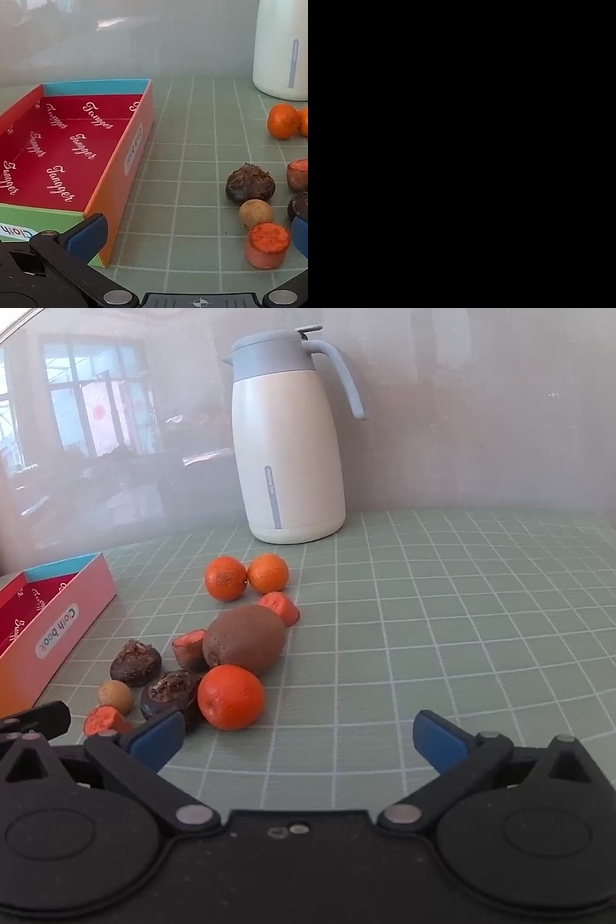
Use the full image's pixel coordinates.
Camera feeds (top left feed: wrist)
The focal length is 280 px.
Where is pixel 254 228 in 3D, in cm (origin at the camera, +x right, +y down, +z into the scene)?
(6.9, 5.2, 18.2)

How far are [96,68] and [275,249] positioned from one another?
0.51 meters

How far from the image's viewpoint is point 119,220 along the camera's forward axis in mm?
226

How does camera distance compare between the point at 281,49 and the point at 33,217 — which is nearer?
the point at 33,217

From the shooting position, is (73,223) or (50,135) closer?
(73,223)

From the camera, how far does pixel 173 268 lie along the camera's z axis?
7.35 inches

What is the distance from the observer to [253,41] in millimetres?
472

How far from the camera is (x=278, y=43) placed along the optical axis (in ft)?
1.19

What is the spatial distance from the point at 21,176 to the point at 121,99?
16.2 centimetres

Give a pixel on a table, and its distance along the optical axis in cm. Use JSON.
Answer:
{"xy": [201, 122], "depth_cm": 36.1}

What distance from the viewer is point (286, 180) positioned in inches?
9.87

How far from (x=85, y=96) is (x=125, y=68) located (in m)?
0.20

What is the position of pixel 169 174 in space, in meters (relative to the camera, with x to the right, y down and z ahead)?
(0.015, 0.020, 0.278)

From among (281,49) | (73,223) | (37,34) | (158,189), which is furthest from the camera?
(37,34)

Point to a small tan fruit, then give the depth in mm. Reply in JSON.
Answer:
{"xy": [255, 213], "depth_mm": 191}

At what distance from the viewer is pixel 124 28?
50.8 centimetres

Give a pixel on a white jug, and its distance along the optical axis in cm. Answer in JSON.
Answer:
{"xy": [291, 38], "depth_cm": 34.7}

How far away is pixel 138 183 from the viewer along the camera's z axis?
0.27m

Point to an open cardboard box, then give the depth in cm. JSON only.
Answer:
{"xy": [114, 189], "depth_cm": 21.0}

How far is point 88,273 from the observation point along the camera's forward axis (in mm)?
72

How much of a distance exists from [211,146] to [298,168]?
0.361ft
